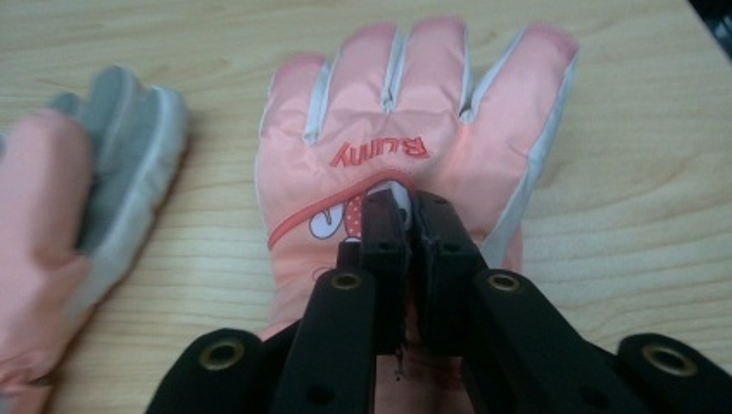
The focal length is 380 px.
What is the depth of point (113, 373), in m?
0.149
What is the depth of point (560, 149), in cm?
17.4
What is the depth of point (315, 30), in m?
0.245
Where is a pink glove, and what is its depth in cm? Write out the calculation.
Position in the image: (382, 118)
Edge pixels: (258, 180), (541, 168)
Apparent size = √((541 − 258)² + (180 − 168)²) = 283 px
True size ≈ 9.5 cm
Depth = focal length × true size / apparent size = 380 × 9.5 / 283 = 12.8 cm
